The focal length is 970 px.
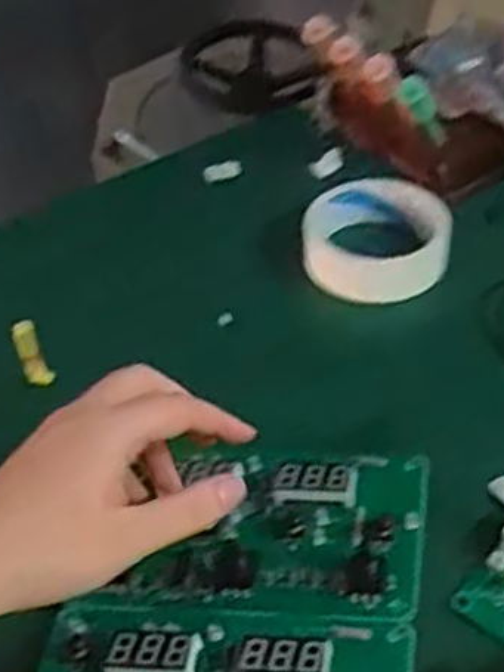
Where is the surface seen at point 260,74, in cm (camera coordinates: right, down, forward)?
(1.3, -28.5, 112.5)

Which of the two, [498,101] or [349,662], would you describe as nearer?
[349,662]

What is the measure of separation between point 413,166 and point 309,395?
201 mm

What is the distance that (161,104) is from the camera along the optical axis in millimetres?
1187

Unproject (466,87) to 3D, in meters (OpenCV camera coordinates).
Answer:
(0.153, -0.174, 0.705)

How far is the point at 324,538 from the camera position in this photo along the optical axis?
456 millimetres

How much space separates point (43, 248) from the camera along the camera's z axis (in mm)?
635

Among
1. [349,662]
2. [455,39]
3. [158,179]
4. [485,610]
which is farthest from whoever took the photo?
[455,39]

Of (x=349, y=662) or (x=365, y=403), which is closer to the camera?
(x=349, y=662)

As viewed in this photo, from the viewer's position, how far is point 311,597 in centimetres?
43.2

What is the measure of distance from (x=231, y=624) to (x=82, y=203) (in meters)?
0.34

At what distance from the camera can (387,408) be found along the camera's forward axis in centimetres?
57.8

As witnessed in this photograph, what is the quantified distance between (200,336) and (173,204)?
0.371ft

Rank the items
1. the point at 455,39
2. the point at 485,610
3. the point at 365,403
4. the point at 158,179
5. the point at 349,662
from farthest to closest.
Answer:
the point at 455,39 → the point at 158,179 → the point at 365,403 → the point at 485,610 → the point at 349,662

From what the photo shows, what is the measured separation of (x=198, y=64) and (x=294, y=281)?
0.56 meters

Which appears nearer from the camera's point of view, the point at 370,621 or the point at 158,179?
the point at 370,621

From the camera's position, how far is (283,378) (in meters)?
0.60

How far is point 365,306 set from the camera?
62.1 centimetres

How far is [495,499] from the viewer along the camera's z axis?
496 millimetres

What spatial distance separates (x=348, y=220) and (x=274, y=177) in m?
0.09

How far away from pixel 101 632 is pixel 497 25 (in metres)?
0.53

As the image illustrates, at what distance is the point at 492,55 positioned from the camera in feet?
2.28

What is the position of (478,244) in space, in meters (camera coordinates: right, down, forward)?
(0.150, -0.060, 0.641)
